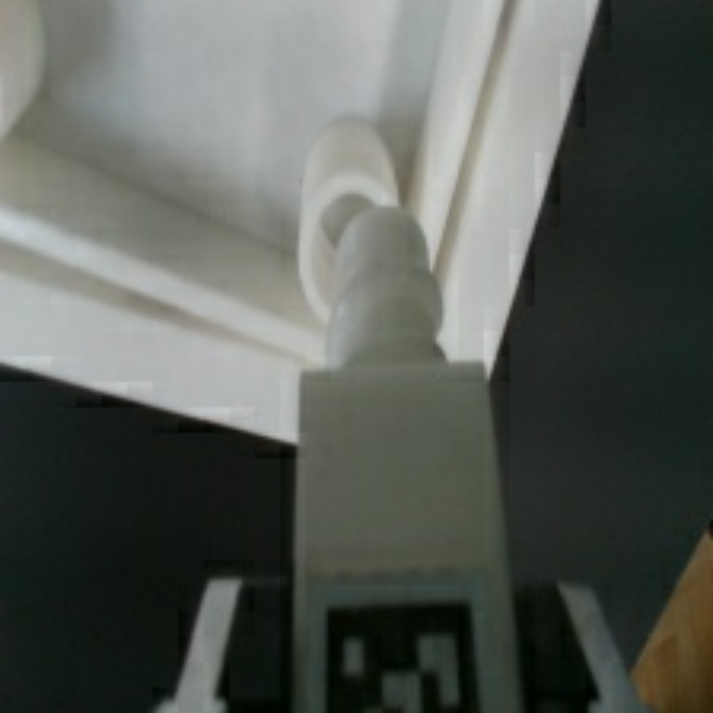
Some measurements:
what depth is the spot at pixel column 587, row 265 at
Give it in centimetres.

19.1 cm

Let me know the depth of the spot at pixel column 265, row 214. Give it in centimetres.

17.2 cm

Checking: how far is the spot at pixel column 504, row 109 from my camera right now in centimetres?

14.0 cm

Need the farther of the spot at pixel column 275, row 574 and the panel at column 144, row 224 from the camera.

the spot at pixel column 275, row 574

